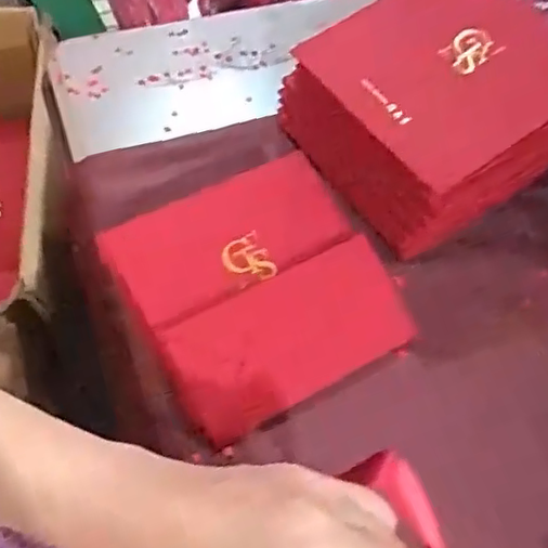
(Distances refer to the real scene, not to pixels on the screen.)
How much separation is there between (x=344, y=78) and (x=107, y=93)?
0.187 meters

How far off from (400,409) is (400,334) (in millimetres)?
46

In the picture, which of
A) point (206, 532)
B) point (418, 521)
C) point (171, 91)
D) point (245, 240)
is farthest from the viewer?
point (171, 91)

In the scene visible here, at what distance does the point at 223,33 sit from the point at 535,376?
354 mm

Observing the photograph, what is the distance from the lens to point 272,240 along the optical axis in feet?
1.339

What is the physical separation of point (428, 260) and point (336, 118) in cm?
10.8

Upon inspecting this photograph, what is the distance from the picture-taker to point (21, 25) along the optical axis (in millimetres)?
716

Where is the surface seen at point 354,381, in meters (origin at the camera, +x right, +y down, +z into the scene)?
(0.047, 0.063, 0.390)

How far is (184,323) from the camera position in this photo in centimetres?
37.3

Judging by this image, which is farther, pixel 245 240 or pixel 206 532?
pixel 245 240

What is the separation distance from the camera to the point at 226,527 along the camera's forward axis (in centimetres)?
22.0

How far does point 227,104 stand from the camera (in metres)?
0.506

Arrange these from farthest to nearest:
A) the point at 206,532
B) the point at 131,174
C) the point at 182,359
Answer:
1. the point at 131,174
2. the point at 182,359
3. the point at 206,532

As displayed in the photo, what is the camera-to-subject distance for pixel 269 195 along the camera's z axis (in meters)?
0.418

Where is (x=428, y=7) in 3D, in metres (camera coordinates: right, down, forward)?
(0.099, -0.172, 0.439)

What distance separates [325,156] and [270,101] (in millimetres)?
101

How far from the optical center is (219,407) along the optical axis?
1.191 ft

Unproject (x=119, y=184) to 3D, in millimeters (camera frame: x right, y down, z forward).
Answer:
(-107, -62, 460)

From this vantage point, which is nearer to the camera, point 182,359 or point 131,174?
point 182,359

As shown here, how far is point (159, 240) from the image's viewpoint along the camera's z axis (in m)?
0.399

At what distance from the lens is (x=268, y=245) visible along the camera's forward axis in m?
0.406

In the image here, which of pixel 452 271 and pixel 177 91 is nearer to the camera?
pixel 452 271

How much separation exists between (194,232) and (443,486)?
0.673 ft
